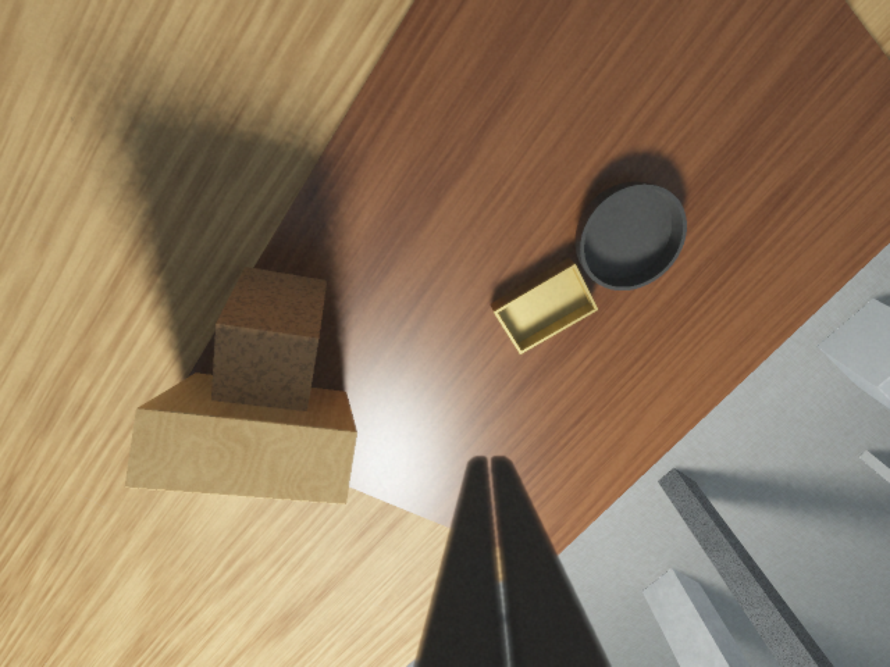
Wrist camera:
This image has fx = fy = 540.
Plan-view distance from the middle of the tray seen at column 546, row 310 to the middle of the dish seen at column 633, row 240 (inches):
3
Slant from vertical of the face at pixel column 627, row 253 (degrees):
90
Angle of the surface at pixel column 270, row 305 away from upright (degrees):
0
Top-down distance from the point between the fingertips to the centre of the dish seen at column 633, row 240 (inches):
7
